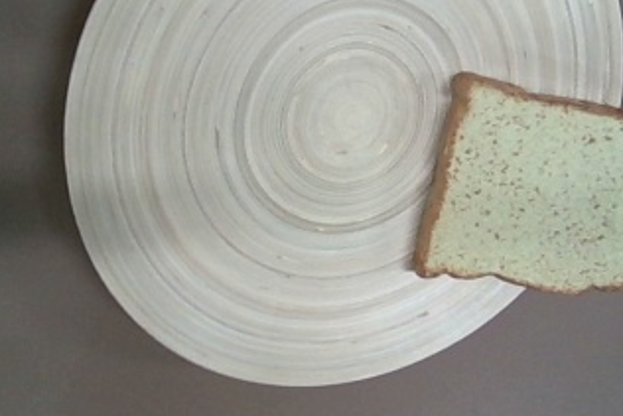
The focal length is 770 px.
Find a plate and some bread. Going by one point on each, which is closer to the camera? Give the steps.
Plate: pixel (278, 34), depth ≈ 37.0 cm
Bread: pixel (554, 192), depth ≈ 41.5 cm
Compare the depths: 37.0 < 41.5
Answer: plate
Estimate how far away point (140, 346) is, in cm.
42.4
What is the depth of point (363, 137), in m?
0.410
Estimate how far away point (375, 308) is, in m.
0.439
